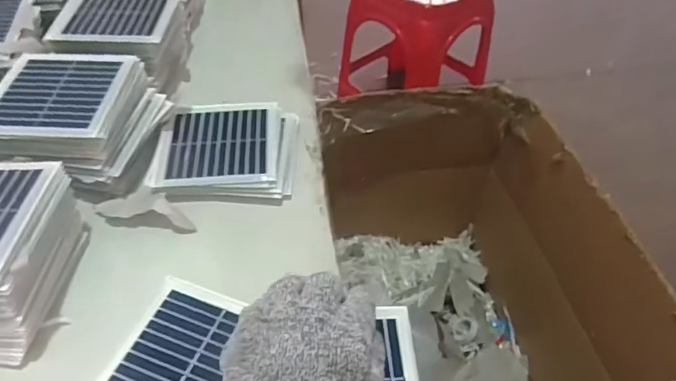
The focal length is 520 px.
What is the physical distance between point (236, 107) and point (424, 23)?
1037 millimetres

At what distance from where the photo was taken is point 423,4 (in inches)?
53.65

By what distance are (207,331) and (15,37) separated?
32.5 centimetres

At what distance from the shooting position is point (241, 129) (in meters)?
0.438

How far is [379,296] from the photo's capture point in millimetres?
1051

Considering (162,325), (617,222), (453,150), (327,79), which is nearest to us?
(162,325)

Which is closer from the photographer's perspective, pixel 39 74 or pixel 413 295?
pixel 39 74

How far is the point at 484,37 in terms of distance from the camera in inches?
62.39

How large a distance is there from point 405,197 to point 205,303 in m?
0.812

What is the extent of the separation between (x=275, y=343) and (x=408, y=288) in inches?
33.09

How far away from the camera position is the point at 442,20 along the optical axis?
135.8cm

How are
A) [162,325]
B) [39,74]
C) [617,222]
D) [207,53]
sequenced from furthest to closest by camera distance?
1. [617,222]
2. [207,53]
3. [39,74]
4. [162,325]

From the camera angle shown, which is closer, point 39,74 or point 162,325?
point 162,325

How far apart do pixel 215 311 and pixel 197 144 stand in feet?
0.495

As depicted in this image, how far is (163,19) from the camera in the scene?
472mm

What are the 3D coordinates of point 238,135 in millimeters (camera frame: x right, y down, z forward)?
(-83, -46, 434)

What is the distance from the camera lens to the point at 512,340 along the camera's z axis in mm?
1023

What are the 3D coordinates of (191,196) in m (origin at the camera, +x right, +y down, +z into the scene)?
(-0.112, 0.004, 0.402)

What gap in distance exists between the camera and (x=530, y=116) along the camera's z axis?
34.70 inches

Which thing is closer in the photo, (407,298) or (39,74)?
(39,74)

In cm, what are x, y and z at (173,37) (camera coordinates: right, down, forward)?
(-15.8, -14.6, 49.9)

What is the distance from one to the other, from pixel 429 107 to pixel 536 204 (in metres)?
0.249

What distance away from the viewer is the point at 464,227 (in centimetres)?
117.4
